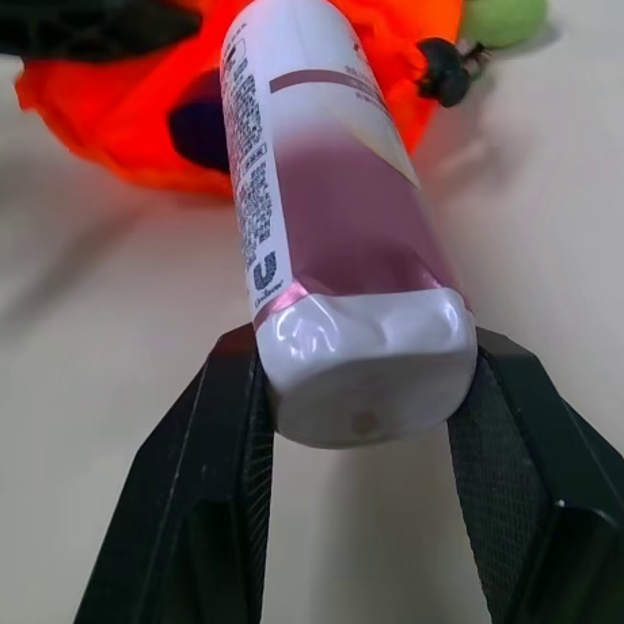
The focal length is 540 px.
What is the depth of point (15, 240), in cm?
18.3
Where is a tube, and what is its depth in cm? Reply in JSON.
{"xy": [322, 232], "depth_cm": 8.0}
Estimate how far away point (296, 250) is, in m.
0.079
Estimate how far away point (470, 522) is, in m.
0.077
